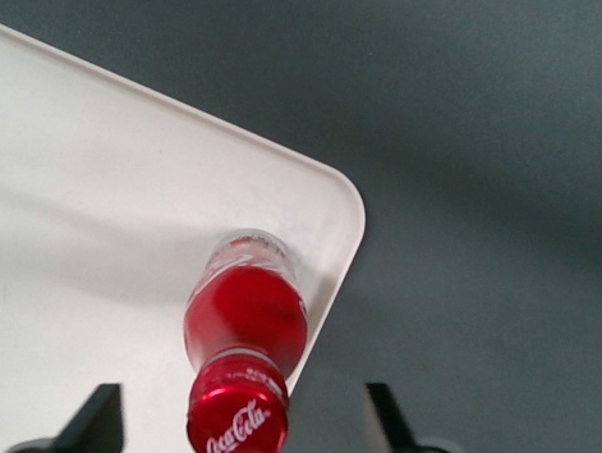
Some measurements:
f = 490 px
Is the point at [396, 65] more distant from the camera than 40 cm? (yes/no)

no

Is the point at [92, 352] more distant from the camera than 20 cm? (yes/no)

yes

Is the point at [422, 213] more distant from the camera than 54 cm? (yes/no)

no

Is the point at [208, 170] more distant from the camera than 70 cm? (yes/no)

no

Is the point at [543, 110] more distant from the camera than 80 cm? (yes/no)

no

